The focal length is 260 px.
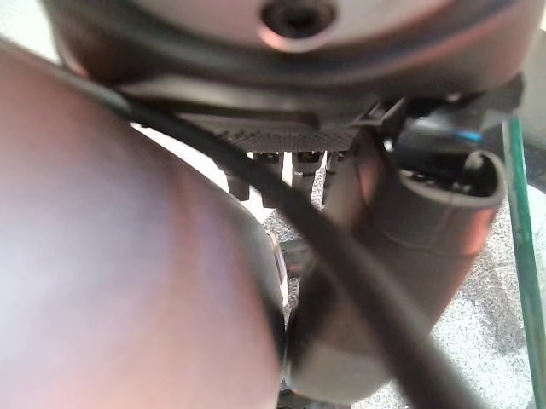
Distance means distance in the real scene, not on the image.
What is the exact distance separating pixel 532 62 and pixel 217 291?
326mm

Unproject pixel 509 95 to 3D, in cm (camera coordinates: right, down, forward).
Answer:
(4.7, -2.5, 5.4)

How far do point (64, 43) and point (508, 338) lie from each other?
0.70 meters

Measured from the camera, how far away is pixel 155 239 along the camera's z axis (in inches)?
2.37

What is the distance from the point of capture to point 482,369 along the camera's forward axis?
0.49m

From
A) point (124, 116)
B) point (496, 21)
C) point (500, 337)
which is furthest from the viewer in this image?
point (500, 337)

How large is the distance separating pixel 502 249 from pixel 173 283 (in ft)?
2.21

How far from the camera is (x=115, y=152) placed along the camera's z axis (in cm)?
6.1

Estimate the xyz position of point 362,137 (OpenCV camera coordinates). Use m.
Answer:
(0.018, -0.019, 0.062)

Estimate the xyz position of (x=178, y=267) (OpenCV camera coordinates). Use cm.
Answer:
(-2.6, 1.3, 6.3)

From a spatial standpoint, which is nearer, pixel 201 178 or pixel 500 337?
pixel 201 178

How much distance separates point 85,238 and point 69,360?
0.02 meters

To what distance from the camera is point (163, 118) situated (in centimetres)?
6.9

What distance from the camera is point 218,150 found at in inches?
2.62

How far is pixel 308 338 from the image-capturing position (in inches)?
3.41

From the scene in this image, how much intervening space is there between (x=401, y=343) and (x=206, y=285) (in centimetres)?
4.8

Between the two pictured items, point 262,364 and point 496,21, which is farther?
point 262,364

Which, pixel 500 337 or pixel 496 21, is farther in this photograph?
pixel 500 337

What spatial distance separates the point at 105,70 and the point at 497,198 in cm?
9.0

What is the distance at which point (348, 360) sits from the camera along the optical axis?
8.2 centimetres

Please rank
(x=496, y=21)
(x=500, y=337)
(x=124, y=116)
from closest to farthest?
1. (x=496, y=21)
2. (x=124, y=116)
3. (x=500, y=337)

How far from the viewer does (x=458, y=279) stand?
6.3cm

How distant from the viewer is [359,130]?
64mm
